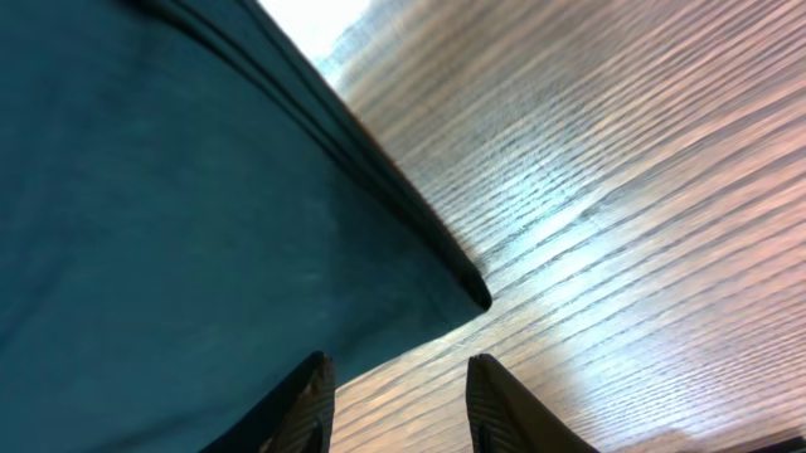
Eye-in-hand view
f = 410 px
I'm aiming for the black fabric at 224,244: left or right from here?
A. left
B. right
A
Depth reading at the black fabric at 224,244?
A. 4.1 cm
B. 8.2 cm
C. 32.6 cm
D. 16.3 cm
D
